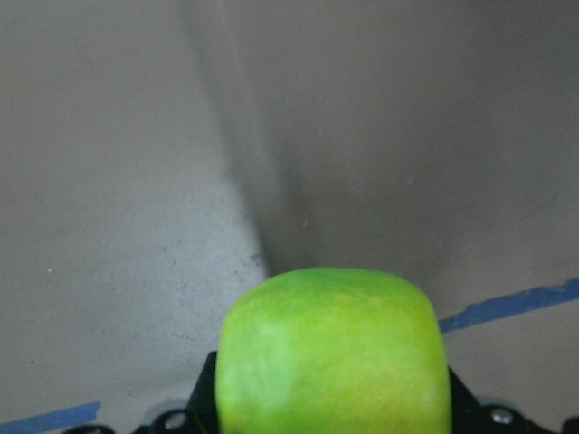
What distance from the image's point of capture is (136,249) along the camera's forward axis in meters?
0.189

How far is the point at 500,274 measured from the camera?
7.13 inches

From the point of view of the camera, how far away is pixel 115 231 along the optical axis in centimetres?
18.7

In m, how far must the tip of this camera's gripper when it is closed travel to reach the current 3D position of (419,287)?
0.057

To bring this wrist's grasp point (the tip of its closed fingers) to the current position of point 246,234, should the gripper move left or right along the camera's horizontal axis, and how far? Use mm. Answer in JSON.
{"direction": "left", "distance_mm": 31}

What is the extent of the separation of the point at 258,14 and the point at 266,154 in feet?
0.177

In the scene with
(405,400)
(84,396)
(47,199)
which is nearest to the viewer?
(405,400)

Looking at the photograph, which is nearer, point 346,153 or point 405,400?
point 405,400

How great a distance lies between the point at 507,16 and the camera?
157mm

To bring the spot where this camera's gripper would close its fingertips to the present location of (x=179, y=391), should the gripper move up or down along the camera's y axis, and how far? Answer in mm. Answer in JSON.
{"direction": "down", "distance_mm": 28}

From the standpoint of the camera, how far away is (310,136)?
0.172m

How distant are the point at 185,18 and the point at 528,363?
20.9 centimetres

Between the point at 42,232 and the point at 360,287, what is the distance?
0.478 feet

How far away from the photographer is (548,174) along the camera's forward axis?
6.70 inches

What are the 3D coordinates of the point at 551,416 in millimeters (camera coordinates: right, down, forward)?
(122, 94, 196)

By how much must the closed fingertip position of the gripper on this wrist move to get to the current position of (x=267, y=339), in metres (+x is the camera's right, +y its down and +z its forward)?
(-0.019, -0.021, -0.035)

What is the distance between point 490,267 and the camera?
0.593 feet

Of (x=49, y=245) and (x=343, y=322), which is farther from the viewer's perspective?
(x=49, y=245)

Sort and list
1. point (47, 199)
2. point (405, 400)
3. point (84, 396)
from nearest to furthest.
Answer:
point (405, 400)
point (47, 199)
point (84, 396)

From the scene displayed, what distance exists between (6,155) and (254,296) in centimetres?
13.0

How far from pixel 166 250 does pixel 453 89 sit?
137 mm

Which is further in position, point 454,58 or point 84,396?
point 84,396

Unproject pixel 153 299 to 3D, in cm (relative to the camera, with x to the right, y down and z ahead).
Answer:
(-6.4, 3.8, 19.4)

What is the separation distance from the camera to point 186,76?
17.0cm

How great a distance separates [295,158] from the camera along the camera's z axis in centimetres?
17.5

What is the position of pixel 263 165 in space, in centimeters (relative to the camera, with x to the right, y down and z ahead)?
(-1.2, -2.1, 17.6)

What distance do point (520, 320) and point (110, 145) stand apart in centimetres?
19.4
